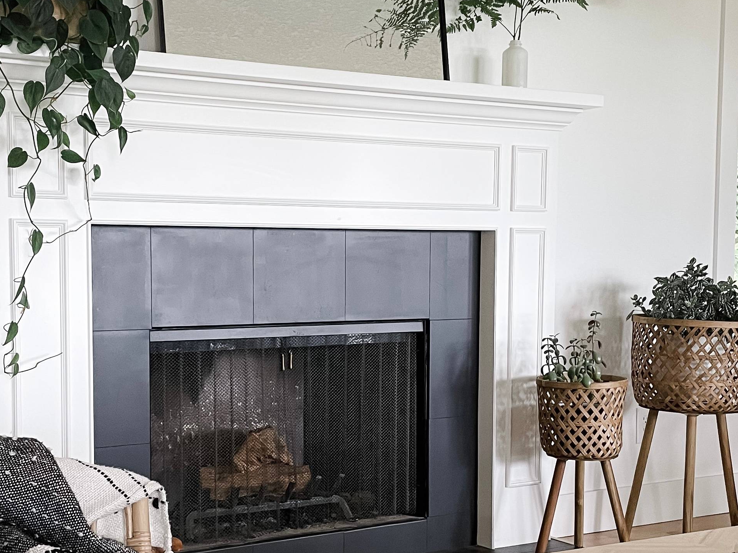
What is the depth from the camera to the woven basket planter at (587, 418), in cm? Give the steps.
Opposite edges: (538, 418), (622, 418)
Real size across the line of sight ≈ 23.9 cm
Size in pixels = 622 - 538 = 84 px
Focal length ≈ 1120 px
Distance = focal length × real size / size in pixels = 1120 × 23.9 / 84 = 318.7 cm
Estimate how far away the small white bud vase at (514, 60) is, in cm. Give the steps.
Opposite edges: (514, 40), (514, 86)
Real size across the line of sight ≈ 13.9 cm
Size in pixels = 86 - 40 = 46 px
Distance = focal length × real size / size in pixels = 1120 × 13.9 / 46 = 338.4 cm
